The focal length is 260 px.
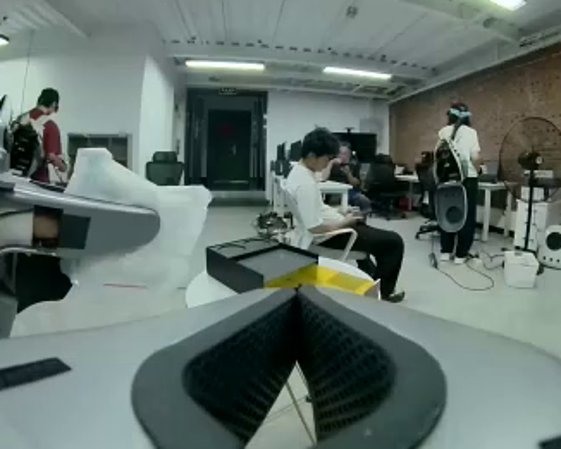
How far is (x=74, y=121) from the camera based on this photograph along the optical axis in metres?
2.847

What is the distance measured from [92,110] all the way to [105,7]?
4.460ft

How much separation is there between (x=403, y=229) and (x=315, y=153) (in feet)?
8.909

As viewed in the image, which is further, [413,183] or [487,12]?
[413,183]

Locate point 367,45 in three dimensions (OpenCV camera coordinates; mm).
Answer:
(1405, -2837, 3413)

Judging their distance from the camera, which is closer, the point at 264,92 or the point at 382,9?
the point at 382,9

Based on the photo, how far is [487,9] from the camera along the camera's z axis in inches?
77.21

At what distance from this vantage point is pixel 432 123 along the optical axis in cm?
433.4

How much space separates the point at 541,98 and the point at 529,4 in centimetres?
131.4

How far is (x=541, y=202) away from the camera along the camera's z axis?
6.972 feet

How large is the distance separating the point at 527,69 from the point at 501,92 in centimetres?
54.1

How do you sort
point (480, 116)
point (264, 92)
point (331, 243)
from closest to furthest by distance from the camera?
point (331, 243)
point (480, 116)
point (264, 92)

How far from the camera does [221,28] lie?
118.03 inches

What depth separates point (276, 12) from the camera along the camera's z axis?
8.576ft

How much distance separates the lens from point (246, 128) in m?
4.922

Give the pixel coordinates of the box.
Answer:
(260, 260)

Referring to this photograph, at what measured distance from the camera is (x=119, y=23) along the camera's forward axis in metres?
2.596

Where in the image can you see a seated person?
[324,209]

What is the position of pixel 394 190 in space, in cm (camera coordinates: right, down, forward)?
(218.7, -59.3, 472.6)
